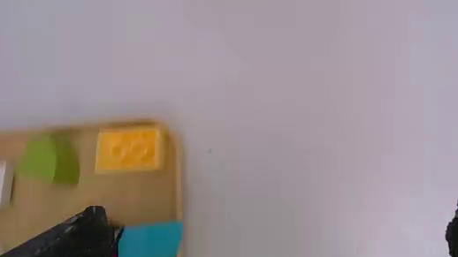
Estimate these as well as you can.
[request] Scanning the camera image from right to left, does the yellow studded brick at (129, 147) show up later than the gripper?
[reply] yes
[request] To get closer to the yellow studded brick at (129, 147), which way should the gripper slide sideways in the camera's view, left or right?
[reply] left
